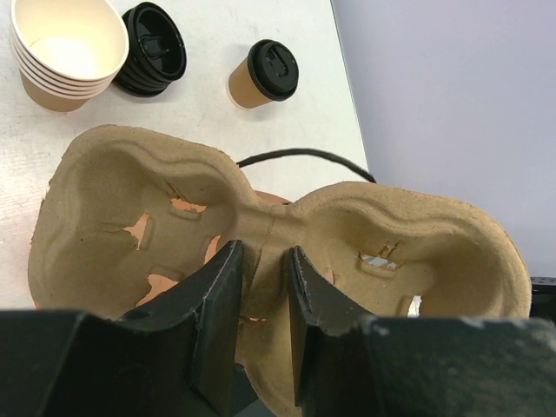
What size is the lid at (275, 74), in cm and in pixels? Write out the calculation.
Real size ≈ 8.8 cm
Edges: (259, 41), (288, 98)
Size in the image = √((288 − 259)² + (98 − 41)²) = 64 px
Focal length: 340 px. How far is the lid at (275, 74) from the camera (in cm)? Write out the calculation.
Distance from the camera = focal length × real size / size in the image = 340 × 8.8 / 64 = 46.8 cm
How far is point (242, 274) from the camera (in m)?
0.148
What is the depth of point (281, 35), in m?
0.642
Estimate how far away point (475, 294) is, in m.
0.143
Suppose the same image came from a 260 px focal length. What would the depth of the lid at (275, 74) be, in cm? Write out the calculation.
Distance from the camera = focal length × real size / size in the image = 260 × 8.8 / 64 = 35.8 cm
